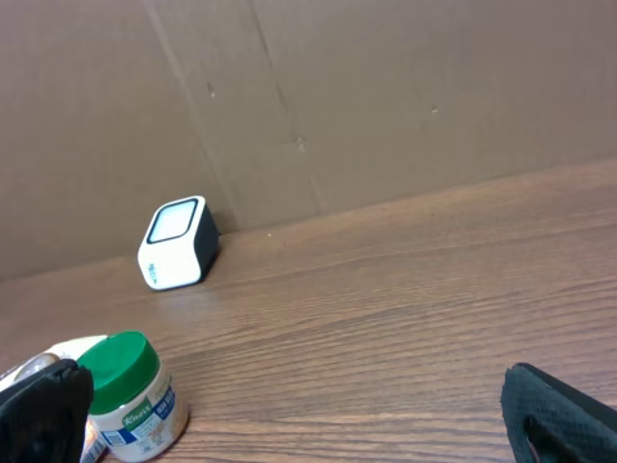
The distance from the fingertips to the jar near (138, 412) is 26.5 centimeters.
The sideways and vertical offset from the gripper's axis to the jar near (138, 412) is 12.4 centimeters to the left and 17.9 centimeters down.
